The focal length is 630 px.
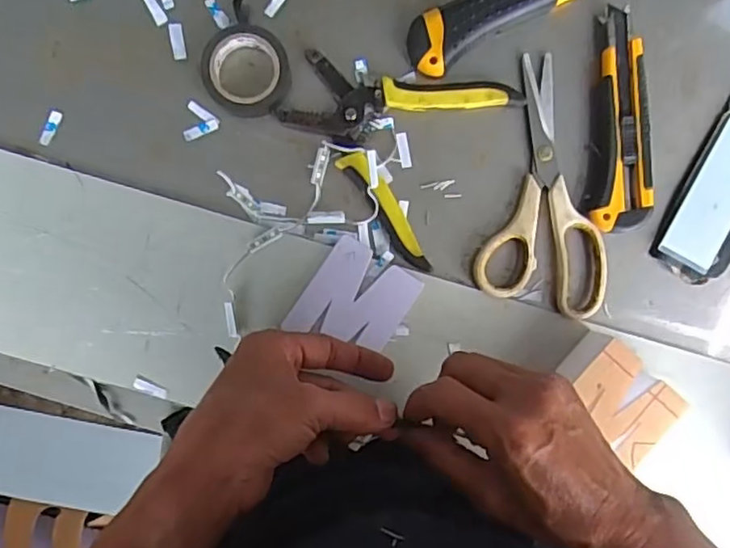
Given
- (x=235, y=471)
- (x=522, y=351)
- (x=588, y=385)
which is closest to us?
(x=235, y=471)

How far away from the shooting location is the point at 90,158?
0.446 meters

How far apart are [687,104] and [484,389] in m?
0.287

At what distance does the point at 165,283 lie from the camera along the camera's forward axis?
446 mm

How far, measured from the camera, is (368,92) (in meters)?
0.447

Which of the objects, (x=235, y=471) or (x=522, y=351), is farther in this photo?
(x=522, y=351)

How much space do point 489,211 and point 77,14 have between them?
327 mm

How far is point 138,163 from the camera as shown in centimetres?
44.7

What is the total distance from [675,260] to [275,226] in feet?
0.964

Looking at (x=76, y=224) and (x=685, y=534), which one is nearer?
(x=685, y=534)

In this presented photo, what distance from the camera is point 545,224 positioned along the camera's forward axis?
0.458m

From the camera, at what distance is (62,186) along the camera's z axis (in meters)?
0.442

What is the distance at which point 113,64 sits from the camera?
447 millimetres

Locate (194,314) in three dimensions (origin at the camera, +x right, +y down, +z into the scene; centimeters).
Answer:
(-12.2, 2.9, 44.6)

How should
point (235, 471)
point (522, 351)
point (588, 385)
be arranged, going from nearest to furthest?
point (235, 471)
point (588, 385)
point (522, 351)

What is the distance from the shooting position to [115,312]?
17.65 inches

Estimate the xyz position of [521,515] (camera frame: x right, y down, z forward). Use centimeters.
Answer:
(8.0, 12.3, 32.0)

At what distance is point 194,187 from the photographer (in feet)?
1.465

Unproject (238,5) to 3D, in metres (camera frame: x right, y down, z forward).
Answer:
(-0.090, -0.192, 0.447)

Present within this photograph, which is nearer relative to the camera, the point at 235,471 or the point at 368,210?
the point at 235,471

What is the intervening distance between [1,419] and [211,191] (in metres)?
1.020

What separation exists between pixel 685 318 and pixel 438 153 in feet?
0.727

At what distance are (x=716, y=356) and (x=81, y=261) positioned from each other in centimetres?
47.3
